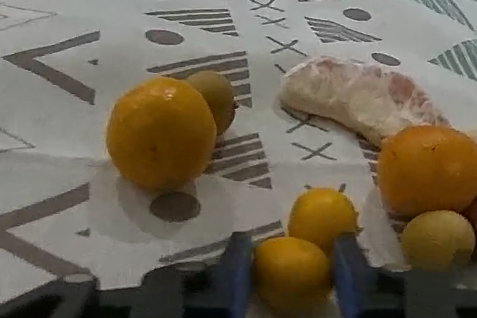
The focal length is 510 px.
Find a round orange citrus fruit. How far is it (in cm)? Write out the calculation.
Pixel: (291, 271)
Endpoints: (292, 236), (292, 314)
Apparent size = 314 - 236 = 78 px
Real size ≈ 2.5 cm
Distance = focal length · real size / apparent size = 510 · 2.5 / 78 = 16.3 cm
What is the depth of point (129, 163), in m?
0.167
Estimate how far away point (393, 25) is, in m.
0.322
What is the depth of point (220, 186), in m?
0.192
